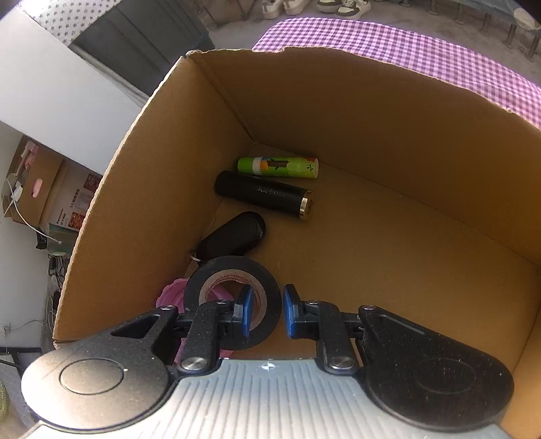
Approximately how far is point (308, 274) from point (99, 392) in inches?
6.00

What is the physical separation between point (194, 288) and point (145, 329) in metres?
0.061

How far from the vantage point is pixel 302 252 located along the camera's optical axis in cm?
18.1

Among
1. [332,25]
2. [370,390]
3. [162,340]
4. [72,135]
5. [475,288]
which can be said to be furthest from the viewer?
[72,135]

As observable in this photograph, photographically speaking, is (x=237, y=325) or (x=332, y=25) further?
(x=332, y=25)

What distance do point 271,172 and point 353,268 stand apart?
0.315 ft

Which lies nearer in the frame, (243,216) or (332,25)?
(243,216)

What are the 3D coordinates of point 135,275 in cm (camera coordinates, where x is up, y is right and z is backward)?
(-3.4, -10.3, -17.6)

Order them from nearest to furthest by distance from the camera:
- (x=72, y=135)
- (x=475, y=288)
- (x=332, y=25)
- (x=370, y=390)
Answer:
1. (x=370, y=390)
2. (x=475, y=288)
3. (x=332, y=25)
4. (x=72, y=135)

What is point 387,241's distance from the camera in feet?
0.531

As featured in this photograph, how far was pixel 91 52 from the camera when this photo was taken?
522 millimetres

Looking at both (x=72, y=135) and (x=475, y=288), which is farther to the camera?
(x=72, y=135)

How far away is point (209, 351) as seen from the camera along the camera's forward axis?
2.57 inches

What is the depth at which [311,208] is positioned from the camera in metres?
0.185

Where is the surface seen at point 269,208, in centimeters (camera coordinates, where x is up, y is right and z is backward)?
(1.7, 0.1, -19.1)

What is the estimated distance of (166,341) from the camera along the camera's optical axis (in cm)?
7.3

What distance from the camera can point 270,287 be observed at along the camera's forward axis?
5.28 inches

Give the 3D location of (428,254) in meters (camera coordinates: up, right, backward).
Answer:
(-0.016, 0.110, -0.150)

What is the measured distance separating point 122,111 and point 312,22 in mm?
736

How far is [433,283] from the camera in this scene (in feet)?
0.472

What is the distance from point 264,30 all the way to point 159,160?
1.165m

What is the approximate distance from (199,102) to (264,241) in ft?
0.370

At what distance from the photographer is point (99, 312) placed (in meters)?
0.154
